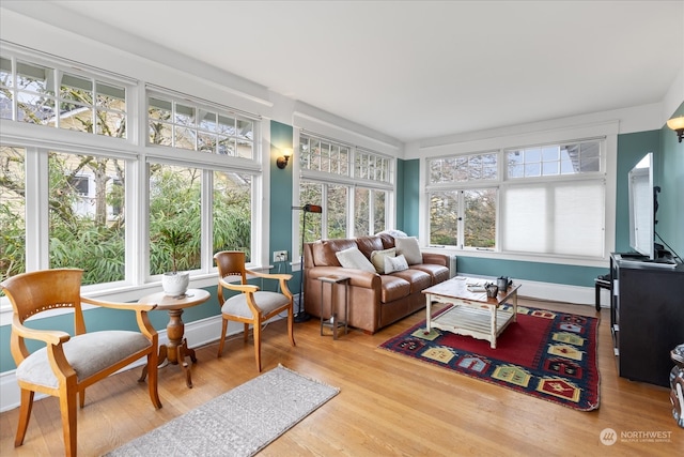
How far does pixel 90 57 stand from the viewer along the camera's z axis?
2.44 meters

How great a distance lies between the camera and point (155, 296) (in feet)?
8.10

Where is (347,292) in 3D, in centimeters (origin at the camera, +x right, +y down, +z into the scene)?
(6, 70, 355)

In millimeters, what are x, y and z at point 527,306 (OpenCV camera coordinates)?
(2522, 1061, 4398)

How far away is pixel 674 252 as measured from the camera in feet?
10.5

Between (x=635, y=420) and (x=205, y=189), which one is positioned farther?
(x=205, y=189)

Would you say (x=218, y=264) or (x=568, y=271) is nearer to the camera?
(x=218, y=264)

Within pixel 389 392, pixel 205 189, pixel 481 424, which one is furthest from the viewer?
pixel 205 189

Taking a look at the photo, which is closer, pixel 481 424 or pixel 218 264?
pixel 481 424

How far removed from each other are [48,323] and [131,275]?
0.62m

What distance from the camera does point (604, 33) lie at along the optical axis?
98.7 inches

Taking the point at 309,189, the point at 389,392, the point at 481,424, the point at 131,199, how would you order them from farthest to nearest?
the point at 309,189
the point at 131,199
the point at 389,392
the point at 481,424

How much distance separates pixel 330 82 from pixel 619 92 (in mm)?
3302

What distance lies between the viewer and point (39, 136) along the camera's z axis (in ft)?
7.35

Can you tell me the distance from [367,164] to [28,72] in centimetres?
416

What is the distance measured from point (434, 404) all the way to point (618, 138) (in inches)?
173

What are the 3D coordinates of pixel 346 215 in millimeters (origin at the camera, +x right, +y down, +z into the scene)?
(76, -203, 5113)

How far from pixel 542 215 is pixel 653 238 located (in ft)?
8.20

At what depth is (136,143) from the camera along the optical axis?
2.72 meters

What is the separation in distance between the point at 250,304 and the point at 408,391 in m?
1.39

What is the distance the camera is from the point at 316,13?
230 centimetres

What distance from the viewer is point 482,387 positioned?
7.75 feet

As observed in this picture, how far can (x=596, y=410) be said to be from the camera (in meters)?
2.07
